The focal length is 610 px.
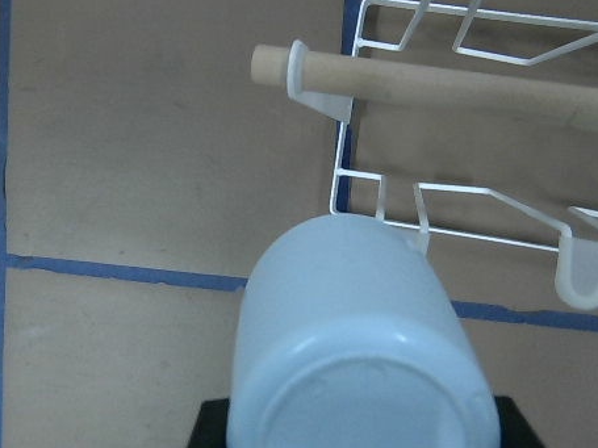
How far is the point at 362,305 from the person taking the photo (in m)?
0.13

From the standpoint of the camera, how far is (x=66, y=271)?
42.5cm

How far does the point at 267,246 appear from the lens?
393 mm

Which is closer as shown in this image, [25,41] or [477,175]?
[477,175]

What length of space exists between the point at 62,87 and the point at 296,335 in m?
0.34

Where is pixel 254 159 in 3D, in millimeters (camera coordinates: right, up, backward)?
(-29, 41, -389)

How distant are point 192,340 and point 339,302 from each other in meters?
0.29

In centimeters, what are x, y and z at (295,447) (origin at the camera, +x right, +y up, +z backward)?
(-0.1, -4.7, -12.9)

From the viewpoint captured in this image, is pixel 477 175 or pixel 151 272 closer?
pixel 477 175

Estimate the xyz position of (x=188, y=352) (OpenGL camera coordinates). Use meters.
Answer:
(-0.074, -0.086, -0.413)

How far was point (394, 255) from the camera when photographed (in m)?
0.17

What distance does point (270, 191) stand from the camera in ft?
1.28

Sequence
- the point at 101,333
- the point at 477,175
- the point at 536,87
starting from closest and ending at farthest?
the point at 536,87 → the point at 477,175 → the point at 101,333

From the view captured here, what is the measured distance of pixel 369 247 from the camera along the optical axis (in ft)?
0.55

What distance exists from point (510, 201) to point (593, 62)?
0.09 m

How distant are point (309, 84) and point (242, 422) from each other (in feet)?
0.39

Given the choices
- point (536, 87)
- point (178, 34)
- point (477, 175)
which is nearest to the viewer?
point (536, 87)

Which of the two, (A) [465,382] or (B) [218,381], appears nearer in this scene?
(A) [465,382]

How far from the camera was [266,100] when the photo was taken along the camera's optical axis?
383 mm

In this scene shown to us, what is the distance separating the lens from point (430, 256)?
0.37 meters

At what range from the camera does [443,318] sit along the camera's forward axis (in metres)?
0.14

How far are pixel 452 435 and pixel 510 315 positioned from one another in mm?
256
